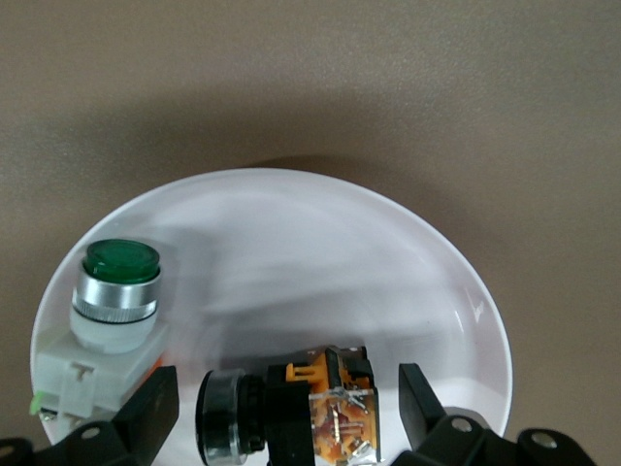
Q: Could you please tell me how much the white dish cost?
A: I'm afraid I can't tell its price from the photo.
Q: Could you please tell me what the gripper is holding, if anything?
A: The gripper doesn't appear to be holding anything.
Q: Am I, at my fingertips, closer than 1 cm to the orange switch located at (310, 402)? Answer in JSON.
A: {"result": false}
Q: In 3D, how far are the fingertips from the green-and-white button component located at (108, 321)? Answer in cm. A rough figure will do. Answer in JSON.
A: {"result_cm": 8}
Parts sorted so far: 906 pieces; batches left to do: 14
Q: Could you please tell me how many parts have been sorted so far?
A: 906 pieces
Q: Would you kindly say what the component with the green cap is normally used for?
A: Pressing to control a circuit
